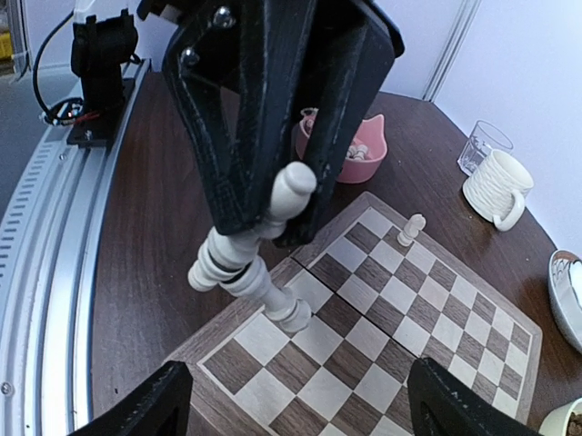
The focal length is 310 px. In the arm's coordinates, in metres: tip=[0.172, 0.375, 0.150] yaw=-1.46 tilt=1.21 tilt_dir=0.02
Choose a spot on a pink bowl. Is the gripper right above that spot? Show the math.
Pink bowl: at (356, 172)
Going straight down, the gripper lands at: (258, 420)
Error right in the picture ≈ 0.103 m
Error up in the picture ≈ 0.283 m
Picture right, in the arm's axes = (cos(yaw), sin(yaw)) = (cos(-1.46), sin(-1.46)) = (0.111, -0.994)
Picture up, in the arm's axes = (-sin(yaw), cos(yaw)) = (0.994, 0.111)
Move = error right × picture right + error up × picture up = 0.103 × (0.111, -0.994) + 0.283 × (0.994, 0.111) = (0.293, -0.071) m
New position = tip + move = (0.172, 0.375) + (0.293, -0.071) = (0.465, 0.304) m
Distance to move = √(0.293² + (-0.071)²) = 0.301 m
Lined up (within 0.02 m)? 0.301 ≥ 0.02, so no
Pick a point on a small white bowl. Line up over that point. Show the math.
Small white bowl: at (558, 295)
Going straight down, the gripper lands at: (258, 420)
Error right in the picture ≈ 0.401 m
Error up in the picture ≈ 0.116 m
Picture right, in the arm's axes = (cos(yaw), sin(yaw)) = (cos(-1.46), sin(-1.46)) = (0.111, -0.994)
Picture up, in the arm's axes = (-sin(yaw), cos(yaw)) = (0.994, 0.111)
Move = error right × picture right + error up × picture up = 0.401 × (0.111, -0.994) + 0.116 × (0.994, 0.111) = (0.160, -0.386) m
New position = tip + move = (0.172, 0.375) + (0.160, -0.386) = (0.332, -0.011) m
Distance to move = √(0.160² + (-0.386)²) = 0.418 m
Lined up before moving (within 0.02 m)? 0.418 ≥ 0.02, so no
